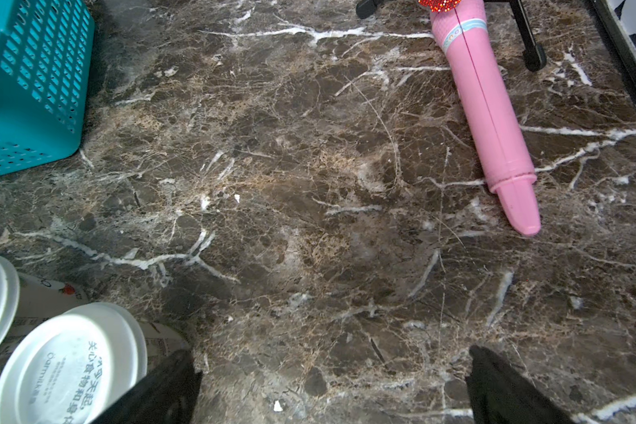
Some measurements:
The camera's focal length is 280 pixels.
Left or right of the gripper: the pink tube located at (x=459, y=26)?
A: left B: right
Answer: B
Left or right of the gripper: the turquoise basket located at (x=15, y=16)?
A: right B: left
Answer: B
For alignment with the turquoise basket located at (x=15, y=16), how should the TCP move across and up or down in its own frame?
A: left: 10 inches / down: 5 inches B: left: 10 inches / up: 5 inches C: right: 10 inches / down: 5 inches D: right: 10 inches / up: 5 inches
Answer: B
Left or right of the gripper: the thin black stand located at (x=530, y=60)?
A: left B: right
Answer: B
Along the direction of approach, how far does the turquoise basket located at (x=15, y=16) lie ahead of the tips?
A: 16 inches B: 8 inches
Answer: B
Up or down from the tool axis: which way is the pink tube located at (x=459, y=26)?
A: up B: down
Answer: A
